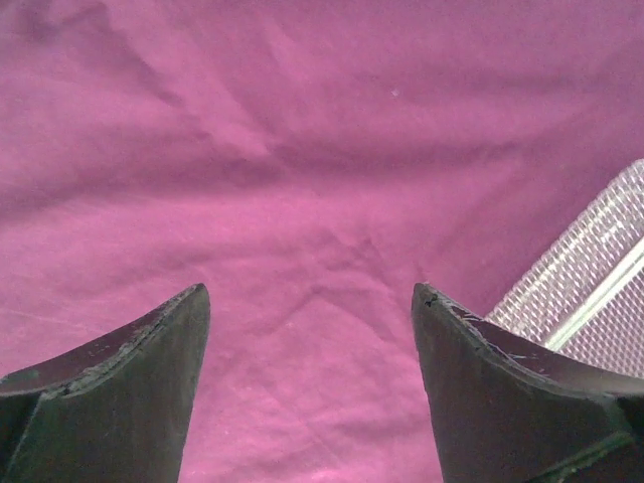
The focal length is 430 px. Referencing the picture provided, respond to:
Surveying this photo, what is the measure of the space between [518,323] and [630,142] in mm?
154

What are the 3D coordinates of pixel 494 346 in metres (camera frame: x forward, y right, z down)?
(0.090, 0.036, 0.022)

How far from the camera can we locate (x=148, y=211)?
0.257 m

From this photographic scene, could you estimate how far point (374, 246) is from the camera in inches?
11.54

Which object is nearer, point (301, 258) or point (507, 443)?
point (507, 443)

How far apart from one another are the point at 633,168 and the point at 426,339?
0.934 feet

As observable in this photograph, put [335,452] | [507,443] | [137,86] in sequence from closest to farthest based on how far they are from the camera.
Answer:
[507,443]
[137,86]
[335,452]

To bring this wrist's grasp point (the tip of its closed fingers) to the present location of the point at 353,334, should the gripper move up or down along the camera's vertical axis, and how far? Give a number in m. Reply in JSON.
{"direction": "down", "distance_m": 0.048}

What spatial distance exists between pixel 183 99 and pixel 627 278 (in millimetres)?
351

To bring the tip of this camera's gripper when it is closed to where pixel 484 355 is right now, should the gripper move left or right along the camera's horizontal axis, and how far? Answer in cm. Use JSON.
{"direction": "right", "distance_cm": 3.7}

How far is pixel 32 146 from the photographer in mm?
236

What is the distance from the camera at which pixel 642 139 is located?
0.317 meters

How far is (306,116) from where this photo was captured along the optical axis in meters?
0.263

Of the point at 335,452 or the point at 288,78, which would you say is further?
the point at 335,452

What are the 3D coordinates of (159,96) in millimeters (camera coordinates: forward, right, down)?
(244, -93, -83)

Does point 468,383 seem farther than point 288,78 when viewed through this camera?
No

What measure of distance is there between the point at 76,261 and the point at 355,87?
7.83 inches

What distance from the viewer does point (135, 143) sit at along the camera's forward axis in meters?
0.247

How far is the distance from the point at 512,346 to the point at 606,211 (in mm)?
290

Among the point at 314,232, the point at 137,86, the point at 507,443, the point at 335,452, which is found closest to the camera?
the point at 507,443

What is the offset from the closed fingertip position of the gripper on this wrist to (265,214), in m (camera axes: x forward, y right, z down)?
(0.123, -0.032, -0.035)

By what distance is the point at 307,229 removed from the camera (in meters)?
0.280

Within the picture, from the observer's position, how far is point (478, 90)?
0.925 ft

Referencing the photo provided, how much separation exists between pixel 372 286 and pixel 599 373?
22.6 cm

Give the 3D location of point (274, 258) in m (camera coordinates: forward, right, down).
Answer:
(0.281, -0.031, 0.011)

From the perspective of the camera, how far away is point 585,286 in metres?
0.335

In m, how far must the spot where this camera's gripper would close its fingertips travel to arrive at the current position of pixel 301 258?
0.136
